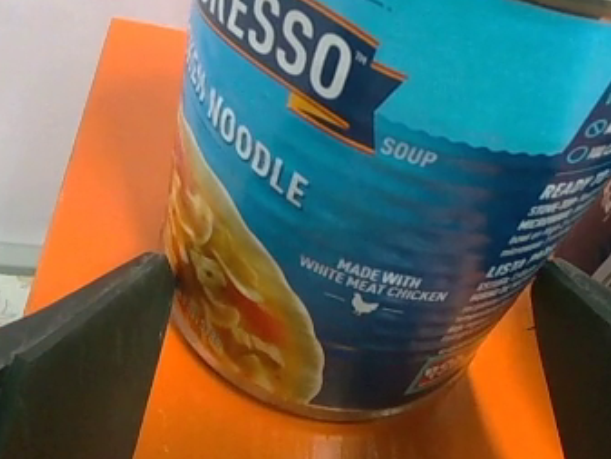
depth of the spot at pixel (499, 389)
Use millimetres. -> Approximately 170 millimetres.
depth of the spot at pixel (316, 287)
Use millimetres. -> Approximately 121 millimetres.
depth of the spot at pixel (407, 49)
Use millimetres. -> Approximately 84 millimetres.
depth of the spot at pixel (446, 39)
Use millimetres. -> Approximately 81 millimetres.
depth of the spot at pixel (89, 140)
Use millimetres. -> Approximately 195 millimetres.
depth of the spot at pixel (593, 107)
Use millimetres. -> Approximately 89 millimetres.
